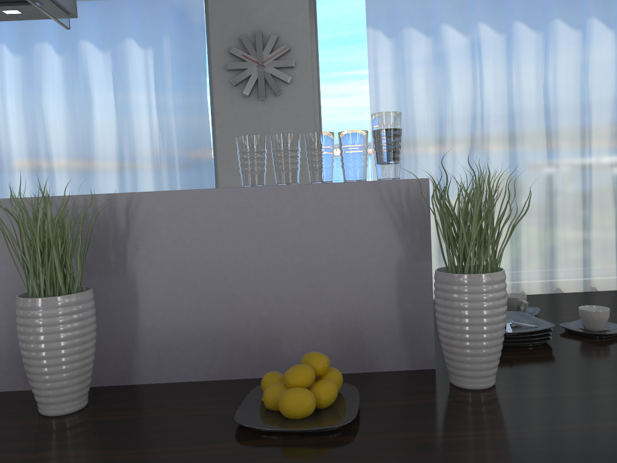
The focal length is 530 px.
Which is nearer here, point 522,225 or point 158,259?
point 158,259

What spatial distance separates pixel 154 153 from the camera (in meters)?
4.09

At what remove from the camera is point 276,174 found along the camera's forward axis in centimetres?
126

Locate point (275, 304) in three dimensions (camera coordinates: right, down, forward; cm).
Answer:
(-8, 17, 124)

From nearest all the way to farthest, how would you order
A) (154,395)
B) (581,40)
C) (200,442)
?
1. (200,442)
2. (154,395)
3. (581,40)

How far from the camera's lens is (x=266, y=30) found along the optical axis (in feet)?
13.2

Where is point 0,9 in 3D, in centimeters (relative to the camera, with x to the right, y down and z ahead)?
(-116, -84, 202)

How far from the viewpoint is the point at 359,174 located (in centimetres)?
125

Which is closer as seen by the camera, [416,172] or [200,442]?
[200,442]

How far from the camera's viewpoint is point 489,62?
13.6 feet

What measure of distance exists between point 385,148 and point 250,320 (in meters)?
0.51

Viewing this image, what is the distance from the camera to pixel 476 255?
3.57 feet

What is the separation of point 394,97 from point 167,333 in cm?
328

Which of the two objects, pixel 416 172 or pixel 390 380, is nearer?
pixel 390 380

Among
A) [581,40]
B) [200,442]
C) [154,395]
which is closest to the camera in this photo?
[200,442]

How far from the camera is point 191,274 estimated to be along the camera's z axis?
1234 mm

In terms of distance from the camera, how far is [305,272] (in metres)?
1.24

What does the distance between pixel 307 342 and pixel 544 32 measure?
12.5ft

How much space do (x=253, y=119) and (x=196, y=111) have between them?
1.48 feet

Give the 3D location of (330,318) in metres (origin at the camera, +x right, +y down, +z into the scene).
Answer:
(0.05, 0.20, 1.24)

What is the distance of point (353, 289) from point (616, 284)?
3.76 meters

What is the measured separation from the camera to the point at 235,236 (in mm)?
1229

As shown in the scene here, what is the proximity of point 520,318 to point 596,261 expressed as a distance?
322 centimetres
